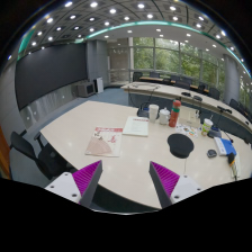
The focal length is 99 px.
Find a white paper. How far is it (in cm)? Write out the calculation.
Position in the image: (136, 126)
Endpoints: (125, 126), (148, 126)
Size in the image = 148 - 125 = 23 px
Real size: about 17.9 cm
Depth = focal length * real size / size in the image = 99 * 17.9 / 23 = 77.0 cm
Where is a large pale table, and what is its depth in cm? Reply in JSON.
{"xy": [124, 152], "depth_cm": 56.6}
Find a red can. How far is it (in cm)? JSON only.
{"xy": [173, 115], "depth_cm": 70.6}
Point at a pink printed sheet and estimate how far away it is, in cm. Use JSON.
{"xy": [105, 141], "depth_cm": 64.8}
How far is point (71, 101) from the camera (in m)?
3.820
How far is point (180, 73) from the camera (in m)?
3.994
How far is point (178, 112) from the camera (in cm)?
68.5
